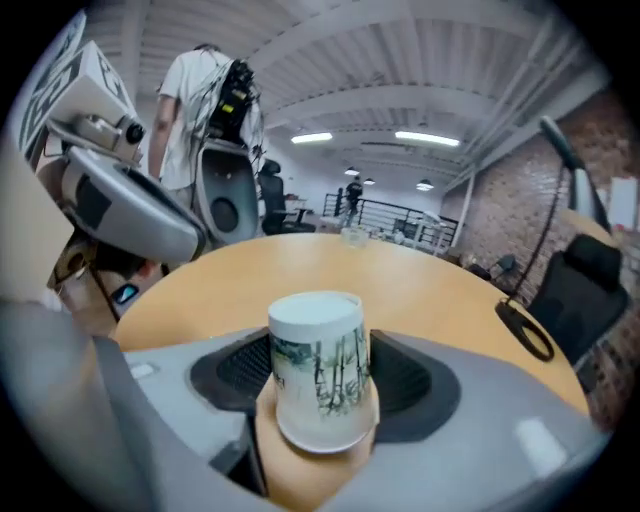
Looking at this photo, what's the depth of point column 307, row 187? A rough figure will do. approx. 485 centimeters
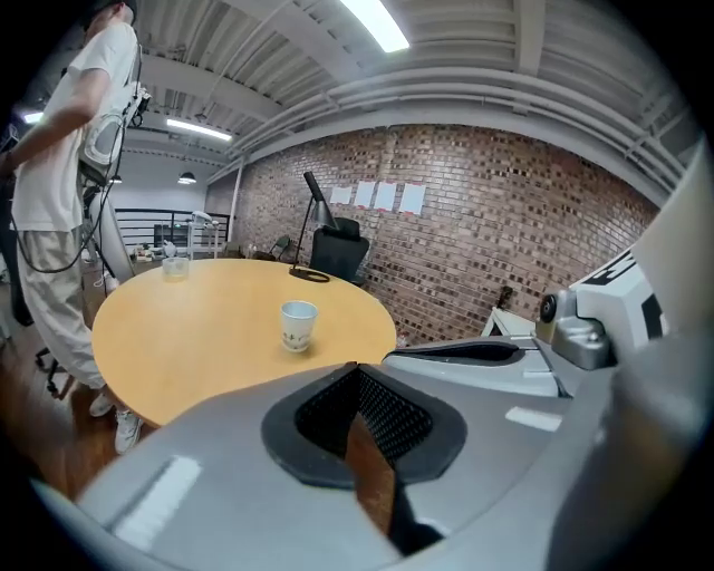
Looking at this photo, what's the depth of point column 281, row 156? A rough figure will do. approx. 262 centimeters
